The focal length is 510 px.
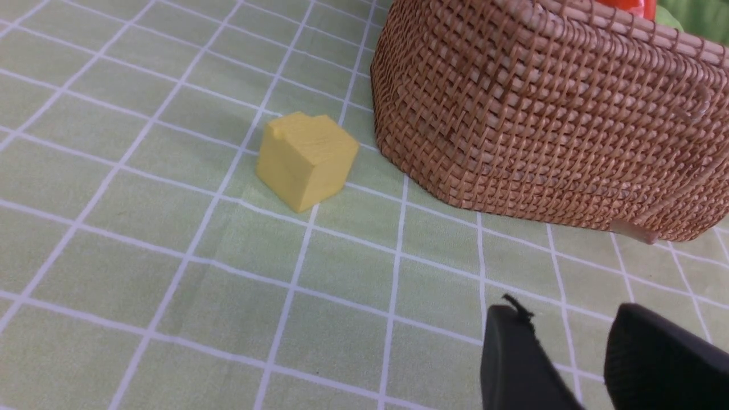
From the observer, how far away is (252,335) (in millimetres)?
214

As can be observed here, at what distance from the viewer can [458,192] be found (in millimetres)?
300

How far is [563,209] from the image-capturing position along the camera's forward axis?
1.042 feet

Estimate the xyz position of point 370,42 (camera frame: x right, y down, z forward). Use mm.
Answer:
(2, -136, 414)

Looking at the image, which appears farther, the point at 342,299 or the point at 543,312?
the point at 543,312

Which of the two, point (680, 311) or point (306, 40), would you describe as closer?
point (680, 311)

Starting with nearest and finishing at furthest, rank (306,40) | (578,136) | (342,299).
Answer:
(342,299)
(578,136)
(306,40)

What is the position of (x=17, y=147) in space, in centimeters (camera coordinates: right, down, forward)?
(-16.3, -3.0, 24.1)

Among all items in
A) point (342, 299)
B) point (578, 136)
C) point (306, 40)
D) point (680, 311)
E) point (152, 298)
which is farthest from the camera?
point (306, 40)

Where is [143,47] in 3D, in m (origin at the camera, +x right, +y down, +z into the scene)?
(-0.138, -0.102, 0.320)

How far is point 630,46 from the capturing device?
240mm

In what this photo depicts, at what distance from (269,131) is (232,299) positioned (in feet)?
0.275

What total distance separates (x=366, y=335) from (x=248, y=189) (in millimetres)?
98

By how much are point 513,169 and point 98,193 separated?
0.212 meters

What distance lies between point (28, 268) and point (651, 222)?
1.135ft

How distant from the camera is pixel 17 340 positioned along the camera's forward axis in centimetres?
18.5

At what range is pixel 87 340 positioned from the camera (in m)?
0.193

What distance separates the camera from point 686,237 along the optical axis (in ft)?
1.164

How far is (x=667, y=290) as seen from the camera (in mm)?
322

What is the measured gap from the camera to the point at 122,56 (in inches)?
12.12

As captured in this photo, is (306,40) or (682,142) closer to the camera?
(682,142)

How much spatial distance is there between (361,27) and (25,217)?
29.6cm

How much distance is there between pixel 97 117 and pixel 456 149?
19.1 centimetres
